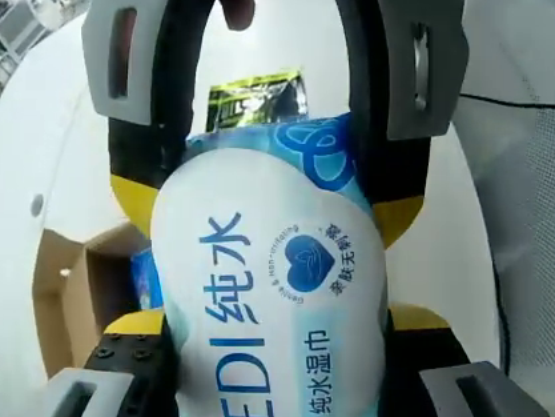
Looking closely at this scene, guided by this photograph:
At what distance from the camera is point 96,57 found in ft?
0.20

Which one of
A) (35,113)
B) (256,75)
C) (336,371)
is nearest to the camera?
(336,371)

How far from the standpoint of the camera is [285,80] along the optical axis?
0.32 metres

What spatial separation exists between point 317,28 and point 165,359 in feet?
1.39

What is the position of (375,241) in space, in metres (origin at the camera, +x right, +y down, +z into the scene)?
(0.032, 0.011, 0.087)

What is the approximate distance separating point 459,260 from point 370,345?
204 mm

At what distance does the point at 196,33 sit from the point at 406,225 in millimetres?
97

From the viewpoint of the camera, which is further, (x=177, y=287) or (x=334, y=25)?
(x=334, y=25)

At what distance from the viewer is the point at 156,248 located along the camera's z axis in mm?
90

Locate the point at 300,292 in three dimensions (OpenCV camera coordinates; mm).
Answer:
(7, 24, 80)

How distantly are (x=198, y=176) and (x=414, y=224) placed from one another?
0.724ft

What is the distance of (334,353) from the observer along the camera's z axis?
0.08m

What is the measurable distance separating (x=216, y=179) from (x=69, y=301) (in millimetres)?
273

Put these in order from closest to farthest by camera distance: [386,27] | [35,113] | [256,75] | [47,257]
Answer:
[386,27]
[47,257]
[256,75]
[35,113]

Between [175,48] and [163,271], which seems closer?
[175,48]

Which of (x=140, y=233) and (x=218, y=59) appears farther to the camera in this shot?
(x=218, y=59)

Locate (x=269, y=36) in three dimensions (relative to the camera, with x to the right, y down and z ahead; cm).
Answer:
(-1.0, -24.9, 35.7)

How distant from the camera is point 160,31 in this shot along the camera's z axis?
0.06m

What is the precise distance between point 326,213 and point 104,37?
0.272 feet

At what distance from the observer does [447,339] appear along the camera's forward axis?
0.239ft

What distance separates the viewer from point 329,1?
371 millimetres

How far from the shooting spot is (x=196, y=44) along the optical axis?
72 mm

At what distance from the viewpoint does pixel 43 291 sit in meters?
0.23
